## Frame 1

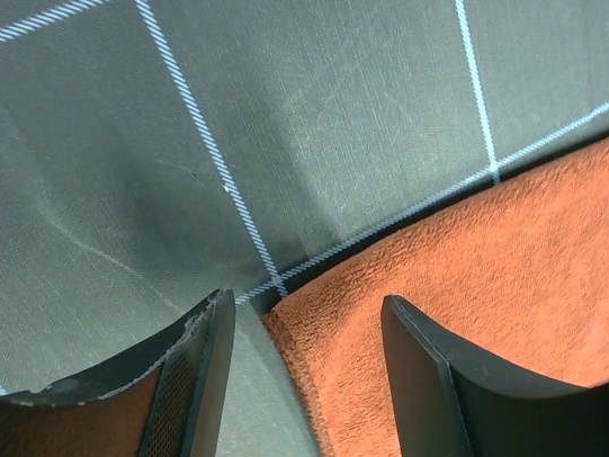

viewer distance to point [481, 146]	18.5 centimeters
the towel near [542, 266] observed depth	21.5 centimeters
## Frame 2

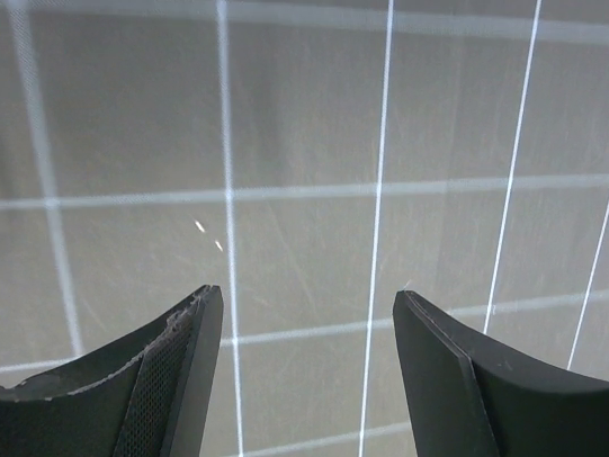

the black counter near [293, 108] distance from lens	28.1 centimeters
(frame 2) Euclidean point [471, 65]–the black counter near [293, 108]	12.8 centimeters
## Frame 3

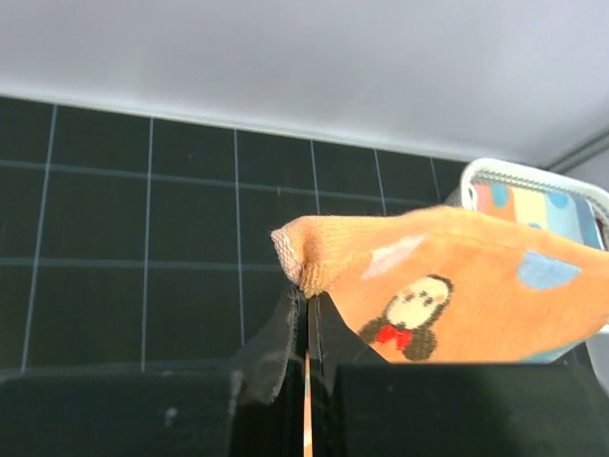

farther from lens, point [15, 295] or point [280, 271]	Point [280, 271]
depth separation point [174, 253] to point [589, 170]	28.0 centimeters
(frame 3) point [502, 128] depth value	70.2 centimeters
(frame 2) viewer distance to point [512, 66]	30.8 centimeters
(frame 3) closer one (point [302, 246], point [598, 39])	Point [302, 246]
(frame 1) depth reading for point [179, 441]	8.8 centimeters
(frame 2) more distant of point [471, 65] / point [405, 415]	Point [405, 415]
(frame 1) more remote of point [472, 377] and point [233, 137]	Point [233, 137]
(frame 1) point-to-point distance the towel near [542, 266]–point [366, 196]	10.6 centimeters
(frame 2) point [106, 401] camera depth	6.8 centimeters
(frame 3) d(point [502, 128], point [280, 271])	43.7 centimeters
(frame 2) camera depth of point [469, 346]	9.1 centimeters
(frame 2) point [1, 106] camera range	24.5 centimeters
